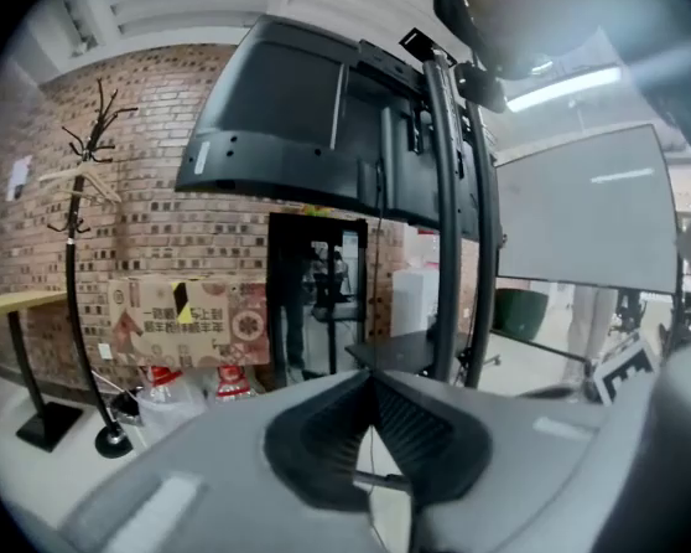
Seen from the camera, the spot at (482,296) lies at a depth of 18.2 inches.
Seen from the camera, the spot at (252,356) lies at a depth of 22.9 inches.
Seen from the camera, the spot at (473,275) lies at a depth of 71.1 inches.
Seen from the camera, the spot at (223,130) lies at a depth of 9.3 inches.
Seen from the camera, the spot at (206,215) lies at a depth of 32.1 inches.
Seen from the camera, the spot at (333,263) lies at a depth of 27.0 inches.
